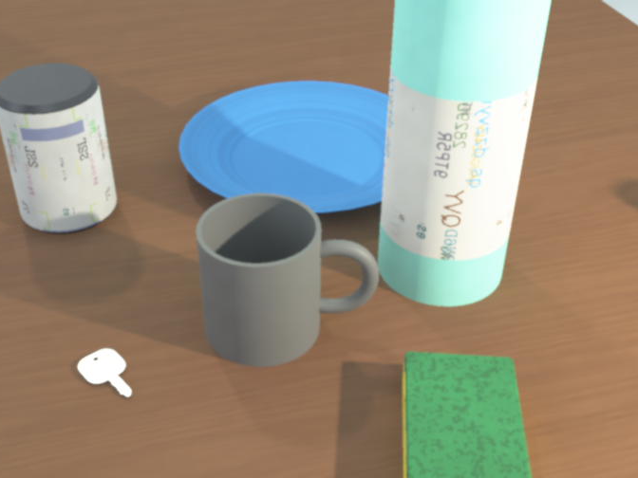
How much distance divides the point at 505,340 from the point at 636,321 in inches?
3.61

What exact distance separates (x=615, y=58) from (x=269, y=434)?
60.6cm

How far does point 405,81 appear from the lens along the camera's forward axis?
0.508 m

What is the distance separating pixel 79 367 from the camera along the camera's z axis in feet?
1.742

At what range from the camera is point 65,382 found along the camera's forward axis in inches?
20.67

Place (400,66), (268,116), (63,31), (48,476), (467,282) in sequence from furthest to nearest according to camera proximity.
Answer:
(63,31), (268,116), (467,282), (400,66), (48,476)

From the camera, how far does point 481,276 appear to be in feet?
1.899

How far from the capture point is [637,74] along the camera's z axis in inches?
34.30

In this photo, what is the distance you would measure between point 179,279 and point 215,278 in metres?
0.107

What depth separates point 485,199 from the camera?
538mm

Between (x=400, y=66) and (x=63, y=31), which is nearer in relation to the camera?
(x=400, y=66)

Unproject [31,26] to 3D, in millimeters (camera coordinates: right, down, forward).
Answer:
(-324, -241, 960)

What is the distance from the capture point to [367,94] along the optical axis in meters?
0.791

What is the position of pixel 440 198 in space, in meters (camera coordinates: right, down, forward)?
(0.076, -0.025, 0.535)

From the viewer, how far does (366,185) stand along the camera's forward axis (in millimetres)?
693

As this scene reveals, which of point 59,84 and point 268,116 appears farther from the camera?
point 268,116

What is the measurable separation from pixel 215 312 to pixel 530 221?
0.273 m
